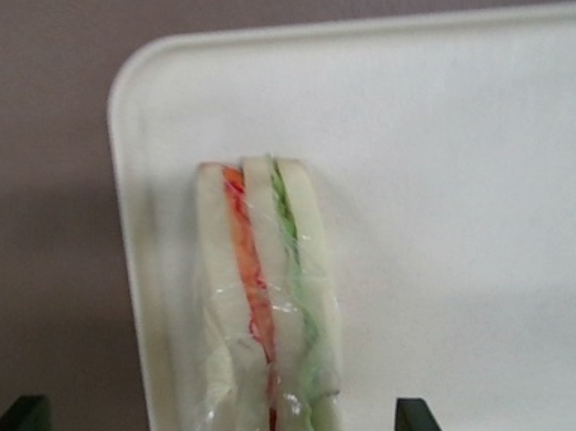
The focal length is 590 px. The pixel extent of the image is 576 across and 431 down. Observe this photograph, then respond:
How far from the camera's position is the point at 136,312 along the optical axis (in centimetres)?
27.8

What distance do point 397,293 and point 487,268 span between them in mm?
43

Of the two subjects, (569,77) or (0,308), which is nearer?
(569,77)

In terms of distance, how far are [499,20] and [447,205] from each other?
0.082 metres

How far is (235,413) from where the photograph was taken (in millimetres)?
196

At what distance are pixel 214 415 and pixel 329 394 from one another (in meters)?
0.041

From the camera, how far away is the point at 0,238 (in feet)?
0.907

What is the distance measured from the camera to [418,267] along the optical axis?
27.3 cm

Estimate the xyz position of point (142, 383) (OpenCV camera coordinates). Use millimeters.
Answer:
(-73, 84, 290)

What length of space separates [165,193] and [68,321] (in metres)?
0.083

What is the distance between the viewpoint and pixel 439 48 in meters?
0.254

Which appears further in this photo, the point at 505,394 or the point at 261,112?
the point at 505,394

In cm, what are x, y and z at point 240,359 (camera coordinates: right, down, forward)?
(-1.7, 5.1, 20.5)

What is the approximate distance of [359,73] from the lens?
0.256 metres

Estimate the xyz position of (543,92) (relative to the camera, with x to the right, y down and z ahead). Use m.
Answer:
(0.111, -0.053, 0.256)

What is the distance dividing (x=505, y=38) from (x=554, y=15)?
2.1 cm

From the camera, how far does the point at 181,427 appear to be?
0.289 m

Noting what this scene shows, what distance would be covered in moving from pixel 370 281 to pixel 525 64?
117mm

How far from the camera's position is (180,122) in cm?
26.0

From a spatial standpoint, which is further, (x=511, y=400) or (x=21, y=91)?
(x=511, y=400)

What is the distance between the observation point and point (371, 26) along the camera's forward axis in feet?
0.819
